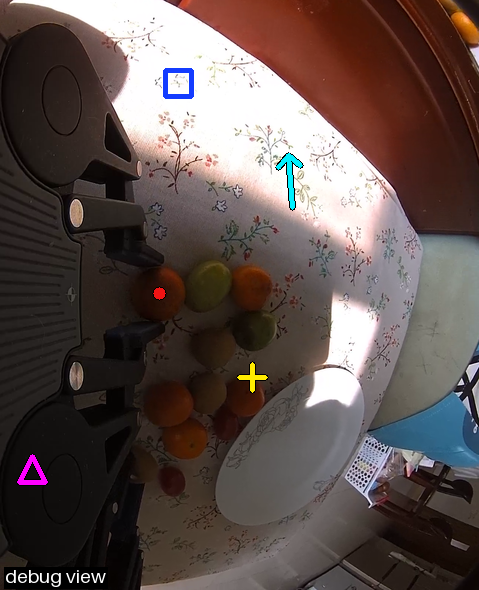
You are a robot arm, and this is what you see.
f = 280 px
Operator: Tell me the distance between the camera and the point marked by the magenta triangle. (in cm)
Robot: Close to 3.7 centimeters.
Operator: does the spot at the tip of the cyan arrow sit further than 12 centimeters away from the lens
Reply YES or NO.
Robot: YES
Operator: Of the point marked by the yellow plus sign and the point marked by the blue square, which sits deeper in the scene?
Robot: The point marked by the yellow plus sign is further away.
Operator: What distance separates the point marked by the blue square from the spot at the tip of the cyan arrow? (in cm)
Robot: That's roughly 10.9 centimeters.
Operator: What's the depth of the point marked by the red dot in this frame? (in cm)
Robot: Maybe 13.8 centimeters.
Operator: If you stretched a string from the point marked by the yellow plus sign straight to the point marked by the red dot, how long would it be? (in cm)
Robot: Around 12.1 centimeters.
